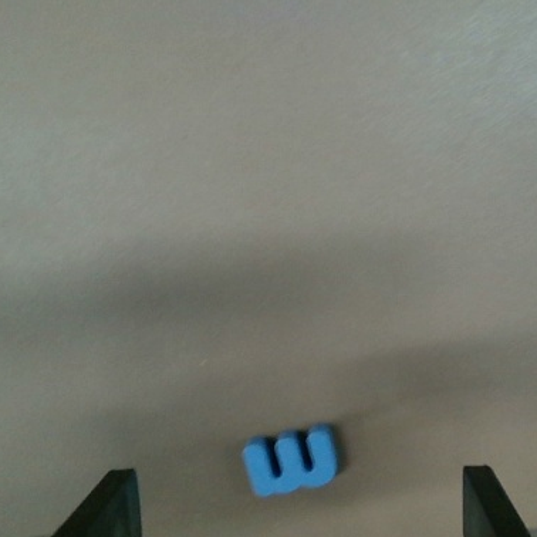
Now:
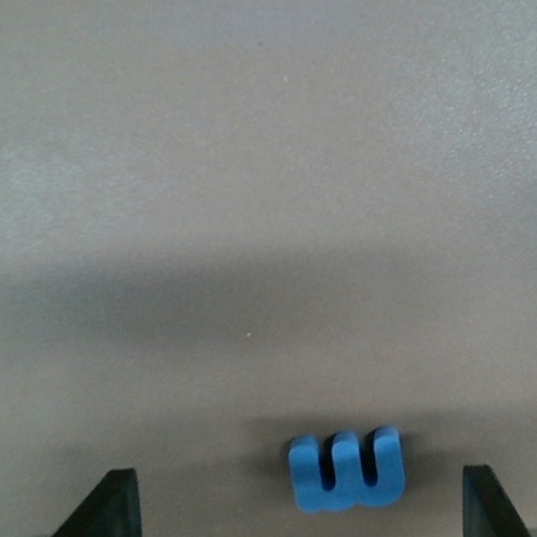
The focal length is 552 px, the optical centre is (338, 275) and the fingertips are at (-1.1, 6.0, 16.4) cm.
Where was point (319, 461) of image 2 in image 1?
[268, 455]
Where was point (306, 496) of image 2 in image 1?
[260, 483]
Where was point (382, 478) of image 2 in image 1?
[318, 464]
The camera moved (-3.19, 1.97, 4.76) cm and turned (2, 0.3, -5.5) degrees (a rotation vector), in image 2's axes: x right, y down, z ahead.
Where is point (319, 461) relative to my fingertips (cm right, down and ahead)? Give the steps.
Same point in image 1: (268, 455)
Lens distortion: small
Without the rotation = (268, 455) rotated by (-2, -0.3, 5.5) degrees = (246, 469)
Parallax in x = 246 - 319 = -73 px
Pixels from centre = 246 - 338 = -92 px
Depth = (focal length · move right - pixels from centre · move ahead) / parallax = (552 · (-3.19) - (-92) · 4.76) / (-73) = (-1760.88 - (-437.92)) / (-73) = -1322.96 / (-73) = 18.1 cm
Right of the camera = (x - centre x) · depth / focal length = (319 - 338) · 18.1 / 552 = -0.6 cm
Down from the camera = (y - centre y) · depth / focal length = (461 - 275) · 18.1 / 552 = 6.1 cm
Offset = (right, down, depth) - fingertips = (-0.6, 6.1, 18.1) - (-1.1, 6.0, 16.4) = (0.5, 0.1, 1.7) cm
Is that point where the fingertips would close? no
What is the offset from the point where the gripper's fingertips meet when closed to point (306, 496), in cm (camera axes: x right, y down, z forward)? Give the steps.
Same point in image 1: (260, 483)
Lens distortion: small
Without the rotation = (260, 483) rotated by (-2, -0.3, 5.5) degrees = (235, 497)
Parallax in x = 235 - 306 = -71 px
Pixels from centre = 235 - 338 = -103 px
Depth = (focal length · move right - pixels from centre · move ahead) / parallax = (552 · (-3.19) - (-103) · 4.76) / (-71) = (-1760.88 - (-490.28)) / (-71) = -1270.6 / (-71) = 17.9 cm
Right of the camera = (x - centre x) · depth / focal length = (306 - 338) · 17.9 / 552 = -1.0 cm
Down from the camera = (y - centre y) · depth / focal length = (496 - 275) · 17.9 / 552 = 7.2 cm
Offset = (right, down, depth) - fingertips = (-1.0, 7.2, 17.9) - (-1.1, 6.0, 16.4) = (0.1, 1.2, 1.5) cm
Is that point where the fingertips would close? maybe
